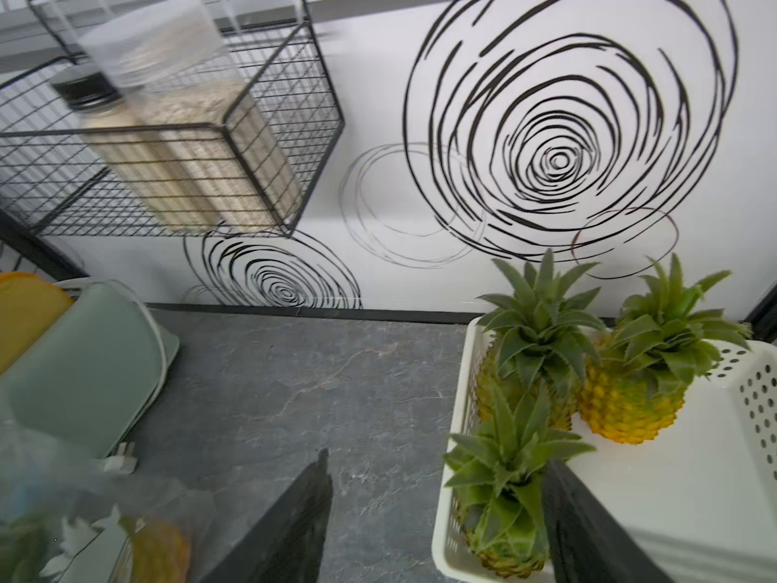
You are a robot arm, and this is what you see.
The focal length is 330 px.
[request] With the picture turned half a revolution, where would the pineapple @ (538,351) lie relative to the gripper, left or right?
[reply] left
[request] After flipping this image so top swaps with bottom, is the pineapple on the left or right?
[reply] right
